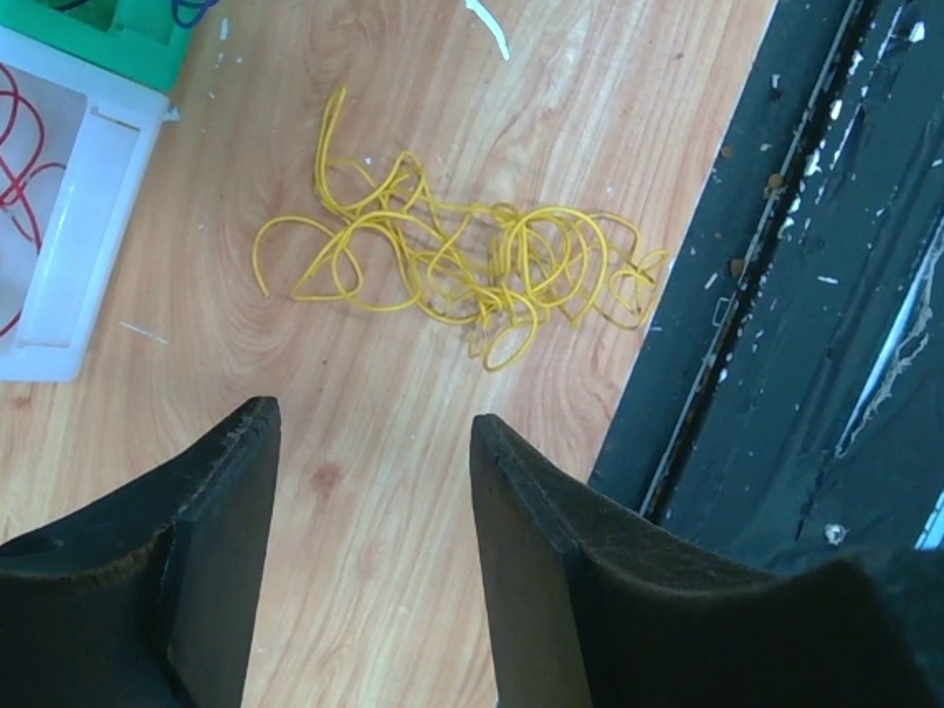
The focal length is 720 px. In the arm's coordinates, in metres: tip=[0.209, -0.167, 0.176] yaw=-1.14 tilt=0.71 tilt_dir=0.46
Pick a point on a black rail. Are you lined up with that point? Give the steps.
Black rail: at (820, 257)
Where the gripper would land if it went straight down: (388, 314)
Error right in the picture ≈ 0.188 m
Error up in the picture ≈ 0.028 m
Picture right, in the arm's axes = (cos(yaw), sin(yaw)) = (cos(-1.14), sin(-1.14)) = (0.418, -0.909)
Picture up, in the arm's axes = (-sin(yaw), cos(yaw)) = (0.909, 0.418)
Move = error right × picture right + error up × picture up = 0.188 × (0.418, -0.909) + 0.028 × (0.909, 0.418) = (0.104, -0.159) m
Goal = tip + move = (0.209, -0.167) + (0.104, -0.159) = (0.313, -0.326) m
Length of the move = √(0.104² + (-0.159)²) = 0.190 m
Lined up (within 0.02 m)? 0.190 ≥ 0.02, so no
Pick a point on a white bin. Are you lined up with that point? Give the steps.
White bin: at (85, 225)
Where the gripper would land if it went straight down: (388, 314)
Error right in the picture ≈ -0.113 m
Error up in the picture ≈ 0.037 m
Picture right, in the arm's axes = (cos(yaw), sin(yaw)) = (cos(-1.14), sin(-1.14)) = (0.418, -0.909)
Picture up, in the arm's axes = (-sin(yaw), cos(yaw)) = (0.909, 0.418)
Move = error right × picture right + error up × picture up = -0.113 × (0.418, -0.909) + 0.037 × (0.909, 0.418) = (-0.014, 0.118) m
Goal = tip + move = (0.209, -0.167) + (-0.014, 0.118) = (0.195, -0.049) m
Length of the move = √((-0.014)² + 0.118²) = 0.119 m
Lined up (within 0.02 m)? 0.119 ≥ 0.02, so no
